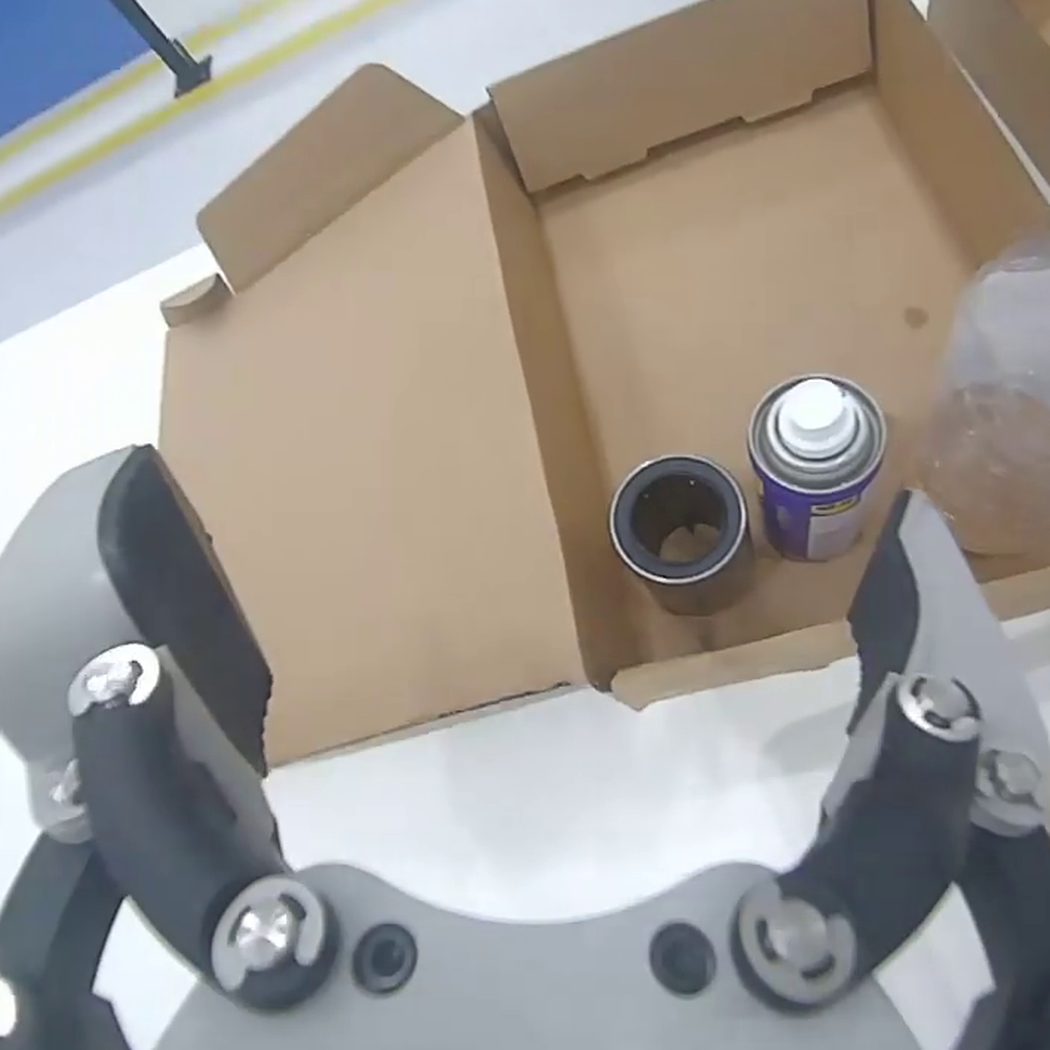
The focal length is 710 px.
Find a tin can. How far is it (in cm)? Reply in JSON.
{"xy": [820, 433], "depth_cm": 21.5}
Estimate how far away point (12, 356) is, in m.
0.55
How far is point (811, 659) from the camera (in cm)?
26.0
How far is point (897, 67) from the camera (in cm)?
35.2
